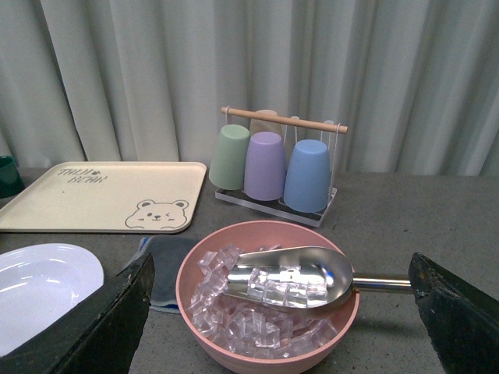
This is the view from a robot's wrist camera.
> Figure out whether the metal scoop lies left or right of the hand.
right
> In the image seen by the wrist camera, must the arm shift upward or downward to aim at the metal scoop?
down
